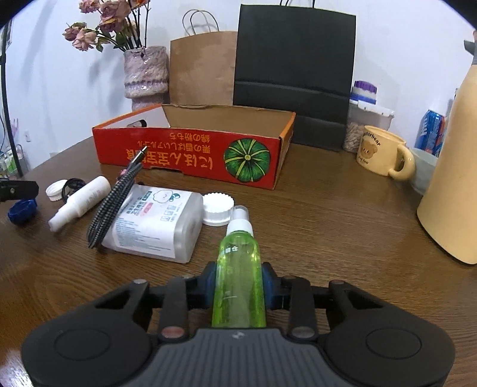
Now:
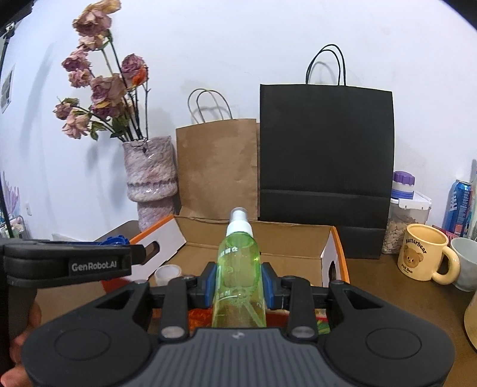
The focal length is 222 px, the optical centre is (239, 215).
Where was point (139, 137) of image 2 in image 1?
[138, 46]
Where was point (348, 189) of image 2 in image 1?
[310, 85]
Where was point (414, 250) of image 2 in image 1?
[369, 142]
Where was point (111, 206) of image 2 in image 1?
[108, 112]
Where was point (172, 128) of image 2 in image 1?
[167, 40]
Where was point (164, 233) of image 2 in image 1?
[151, 116]
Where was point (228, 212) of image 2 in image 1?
[208, 102]
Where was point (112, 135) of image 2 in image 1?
[115, 47]
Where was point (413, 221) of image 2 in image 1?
[374, 125]
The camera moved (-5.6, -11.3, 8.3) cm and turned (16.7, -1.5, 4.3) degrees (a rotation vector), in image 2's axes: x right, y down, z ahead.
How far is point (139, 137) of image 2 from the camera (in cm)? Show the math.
Match in image 1: (138, 46)
Lens distortion: too large to triangulate
Depth ≈ 45.1 cm
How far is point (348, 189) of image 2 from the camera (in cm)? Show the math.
Match in image 1: (310, 85)
Lens distortion: too large to triangulate
Depth ≈ 36.8 cm
